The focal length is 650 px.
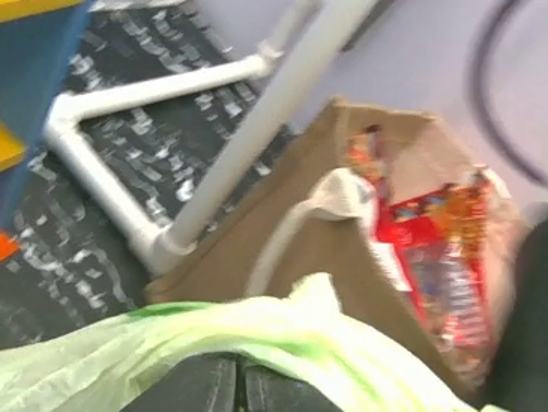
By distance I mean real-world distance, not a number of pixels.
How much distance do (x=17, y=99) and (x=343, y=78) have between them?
1.861ft

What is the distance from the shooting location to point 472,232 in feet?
1.77

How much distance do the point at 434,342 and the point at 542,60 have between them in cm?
51.9

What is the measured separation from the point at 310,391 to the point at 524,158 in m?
0.76

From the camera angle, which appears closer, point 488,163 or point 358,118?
point 358,118

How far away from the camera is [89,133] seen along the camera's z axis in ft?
2.23

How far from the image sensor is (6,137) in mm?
427

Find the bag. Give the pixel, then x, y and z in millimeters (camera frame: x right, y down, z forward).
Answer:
(105, 358), at (-30, 27, 113)

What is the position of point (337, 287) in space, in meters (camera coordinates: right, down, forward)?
(0.038, 0.050, 0.394)

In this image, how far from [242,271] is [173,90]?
0.34 m

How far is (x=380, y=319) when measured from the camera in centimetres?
37.1

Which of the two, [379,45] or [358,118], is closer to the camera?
[358,118]

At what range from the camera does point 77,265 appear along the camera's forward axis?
0.57 meters

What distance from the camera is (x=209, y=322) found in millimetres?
112

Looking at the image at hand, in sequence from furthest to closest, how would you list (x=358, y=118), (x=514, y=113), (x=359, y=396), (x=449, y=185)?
1. (x=514, y=113)
2. (x=449, y=185)
3. (x=358, y=118)
4. (x=359, y=396)

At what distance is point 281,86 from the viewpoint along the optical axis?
18.33 inches

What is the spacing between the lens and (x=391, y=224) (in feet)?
1.80

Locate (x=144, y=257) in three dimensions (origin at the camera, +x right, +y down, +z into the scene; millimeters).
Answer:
(-119, 48, 592)
